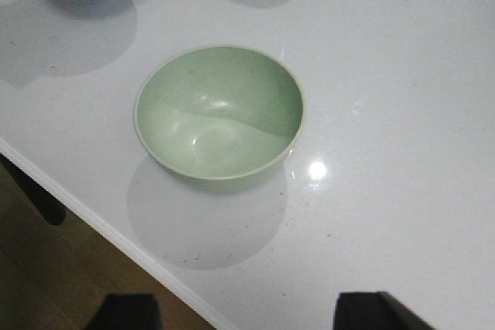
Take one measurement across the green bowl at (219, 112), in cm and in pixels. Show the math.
True span ≈ 12.8 cm
Edges: (135, 113), (303, 113)
Span in the image = 303 - 135 = 168 px
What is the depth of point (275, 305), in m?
0.331
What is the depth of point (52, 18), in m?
0.480
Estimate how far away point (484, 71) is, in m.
0.436
